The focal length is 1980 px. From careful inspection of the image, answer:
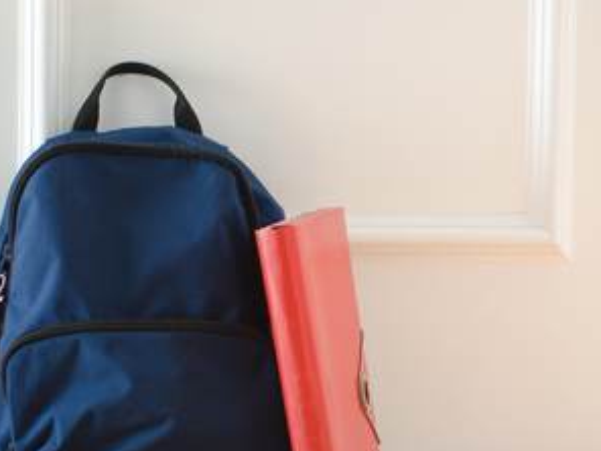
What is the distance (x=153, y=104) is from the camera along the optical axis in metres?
2.05

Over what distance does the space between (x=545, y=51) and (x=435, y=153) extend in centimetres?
16

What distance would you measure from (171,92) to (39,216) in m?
0.25

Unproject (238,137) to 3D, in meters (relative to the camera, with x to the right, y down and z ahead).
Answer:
(-0.06, -0.09, 2.07)

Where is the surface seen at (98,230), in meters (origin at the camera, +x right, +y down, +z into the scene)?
(-0.19, 0.00, 1.88)

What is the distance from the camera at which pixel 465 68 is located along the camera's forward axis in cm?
212

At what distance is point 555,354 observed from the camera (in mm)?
2135

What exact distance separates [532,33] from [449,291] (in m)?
0.29

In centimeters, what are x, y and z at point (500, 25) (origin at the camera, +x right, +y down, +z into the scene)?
(21, -21, 212)

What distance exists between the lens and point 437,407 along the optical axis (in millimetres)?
2111

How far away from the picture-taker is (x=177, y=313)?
187cm

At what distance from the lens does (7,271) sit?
192 centimetres

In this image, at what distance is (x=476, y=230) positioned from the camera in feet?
6.90

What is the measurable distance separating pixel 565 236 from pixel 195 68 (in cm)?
44

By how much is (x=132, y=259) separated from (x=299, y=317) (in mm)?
174

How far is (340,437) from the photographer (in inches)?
73.1

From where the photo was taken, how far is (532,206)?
2.13 m

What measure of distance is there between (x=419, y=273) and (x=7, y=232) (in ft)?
1.48
